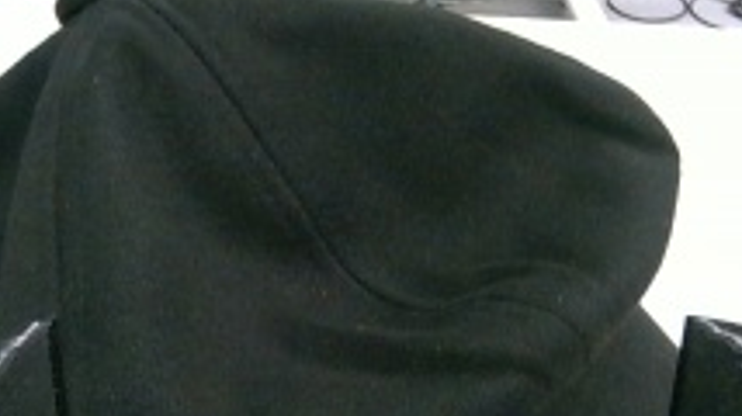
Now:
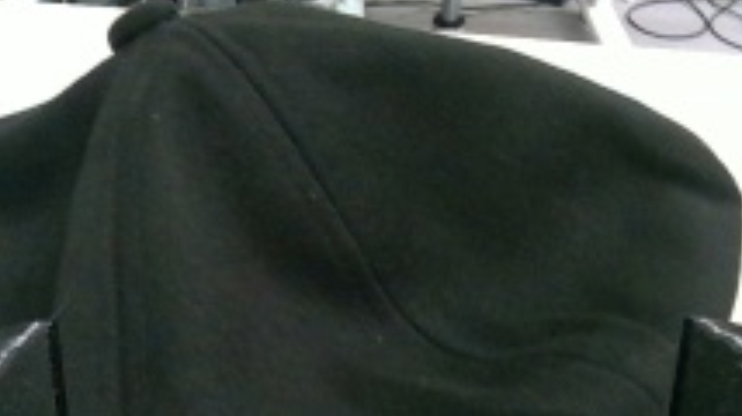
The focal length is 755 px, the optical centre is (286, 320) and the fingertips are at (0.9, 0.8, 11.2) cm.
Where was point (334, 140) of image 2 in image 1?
[274, 101]
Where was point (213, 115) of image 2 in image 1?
[154, 79]
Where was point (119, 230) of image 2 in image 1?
[60, 189]
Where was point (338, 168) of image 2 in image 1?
[278, 128]
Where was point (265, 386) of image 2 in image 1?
[204, 334]
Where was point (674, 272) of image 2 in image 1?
[606, 218]
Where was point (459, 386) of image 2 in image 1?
[395, 330]
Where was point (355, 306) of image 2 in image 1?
[298, 261]
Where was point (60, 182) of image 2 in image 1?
[8, 151]
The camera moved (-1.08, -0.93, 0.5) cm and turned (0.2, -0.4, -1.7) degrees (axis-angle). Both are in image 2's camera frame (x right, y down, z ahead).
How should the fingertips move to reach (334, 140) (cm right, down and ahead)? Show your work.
In image 1: (274, 101)
Lens distortion: small
With the camera's turn undone = (274, 101) rotated by (-0.2, 0.4, 1.7) degrees = (286, 104)
Parallax in x = 286 - 334 = -48 px
Pixels from centre = 286 - 286 = 0 px
Depth = (focal length · move right - pixels from centre · move ahead) / parallax = (755 · (-1.08) - 0 · 0.5) / (-48) = (-815.4 - 0) / (-48) = -815.4 / (-48) = 17.0 cm
Right of the camera = (x - centre x) · depth / focal length = (334 - 286) · 17.0 / 755 = 1.1 cm
Down from the camera = (y - centre y) · depth / focal length = (140 - 320) · 17.0 / 755 = -4.1 cm
From the fingertips = (right, down, depth) - fingertips = (1.1, -4.1, 17.0) - (0.9, 0.8, 11.2) = (0.2, -4.9, 5.8) cm
Between the fingers? no
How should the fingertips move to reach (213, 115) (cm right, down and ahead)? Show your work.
In image 1: (154, 79)
Lens distortion: small
With the camera's turn undone = (154, 79) rotated by (-0.2, 0.4, 1.7) degrees = (167, 78)
Parallax in x = 167 - 213 = -46 px
Pixels from centre = 167 - 286 = -119 px
Depth = (focal length · move right - pixels from centre · move ahead) / parallax = (755 · (-1.08) - (-119) · 0.5) / (-46) = (-815.4 - (-59.5)) / (-46) = -755.9 / (-46) = 16.4 cm
Right of the camera = (x - centre x) · depth / focal length = (213 - 286) · 16.4 / 755 = -1.6 cm
Down from the camera = (y - centre y) · depth / focal length = (115 - 320) · 16.4 / 755 = -4.5 cm
From the fingertips = (right, down, depth) - fingertips = (-1.6, -4.5, 16.4) - (0.9, 0.8, 11.2) = (-2.5, -5.3, 5.2) cm
Between the fingers? no
